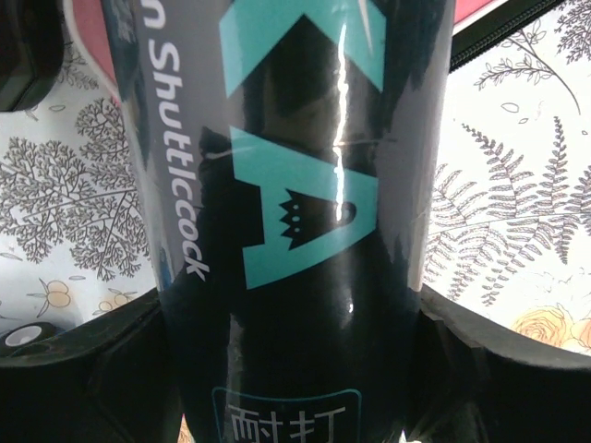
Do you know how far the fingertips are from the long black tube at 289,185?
Approximately 0.091 m
